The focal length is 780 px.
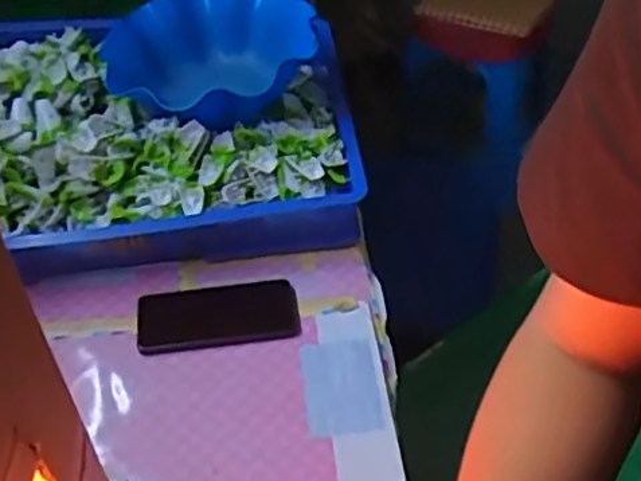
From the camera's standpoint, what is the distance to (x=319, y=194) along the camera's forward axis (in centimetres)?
83.5

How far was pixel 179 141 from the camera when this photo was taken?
841mm

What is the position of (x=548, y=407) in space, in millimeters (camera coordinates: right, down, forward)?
(114, 84, 391)

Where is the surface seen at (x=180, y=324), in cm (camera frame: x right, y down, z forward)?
(-14.2, 8.5, 78.5)

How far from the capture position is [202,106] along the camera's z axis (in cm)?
81.7

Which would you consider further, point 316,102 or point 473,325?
point 473,325

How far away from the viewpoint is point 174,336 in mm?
775

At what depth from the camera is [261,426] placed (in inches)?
27.78

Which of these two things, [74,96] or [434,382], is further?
[434,382]

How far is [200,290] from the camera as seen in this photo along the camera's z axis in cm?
82.9

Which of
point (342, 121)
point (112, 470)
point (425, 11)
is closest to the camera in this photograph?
point (112, 470)

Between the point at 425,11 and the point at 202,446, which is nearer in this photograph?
the point at 202,446

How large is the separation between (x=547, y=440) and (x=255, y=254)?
526 millimetres

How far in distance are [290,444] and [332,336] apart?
0.131m

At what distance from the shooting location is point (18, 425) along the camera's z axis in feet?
0.987

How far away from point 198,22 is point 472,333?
2.146 feet

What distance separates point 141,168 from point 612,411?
602 mm

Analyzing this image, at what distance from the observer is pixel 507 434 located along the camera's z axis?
39.0 centimetres

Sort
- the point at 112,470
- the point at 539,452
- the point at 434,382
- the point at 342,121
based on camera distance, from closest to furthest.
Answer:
the point at 539,452, the point at 112,470, the point at 342,121, the point at 434,382

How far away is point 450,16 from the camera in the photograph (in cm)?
179.9

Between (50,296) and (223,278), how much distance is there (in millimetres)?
187

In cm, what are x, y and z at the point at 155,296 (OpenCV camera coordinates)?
(-17.5, 5.9, 81.9)

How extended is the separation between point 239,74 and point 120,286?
30.8 centimetres
